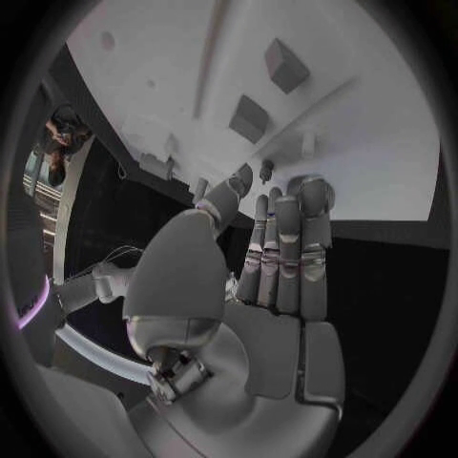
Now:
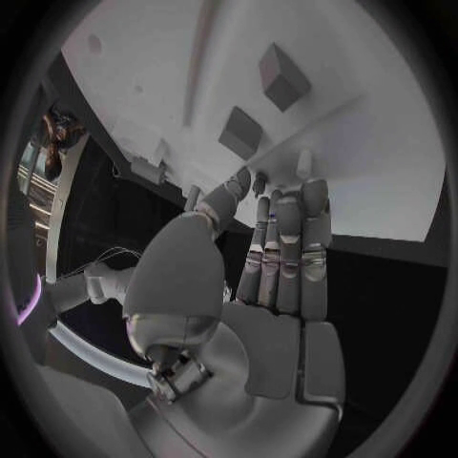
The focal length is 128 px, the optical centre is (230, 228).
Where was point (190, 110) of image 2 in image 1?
[199, 101]
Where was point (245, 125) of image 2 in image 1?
[253, 110]
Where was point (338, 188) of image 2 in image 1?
[341, 168]
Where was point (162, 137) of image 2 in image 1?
[171, 132]
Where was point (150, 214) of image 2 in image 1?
[156, 213]
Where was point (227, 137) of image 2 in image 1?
[237, 122]
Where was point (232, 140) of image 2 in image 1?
[242, 124]
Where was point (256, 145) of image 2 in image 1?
[263, 128]
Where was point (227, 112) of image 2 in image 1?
[236, 100]
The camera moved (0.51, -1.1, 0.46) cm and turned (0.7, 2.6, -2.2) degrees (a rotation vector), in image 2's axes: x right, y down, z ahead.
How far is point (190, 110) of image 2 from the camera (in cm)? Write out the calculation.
Match in image 1: (199, 101)
Lens distortion: too large to triangulate
Depth by eye: about 8.2 cm
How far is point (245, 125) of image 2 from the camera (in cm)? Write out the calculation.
Match in image 1: (253, 110)
Lens distortion: too large to triangulate
Depth by eye: about 6.3 cm
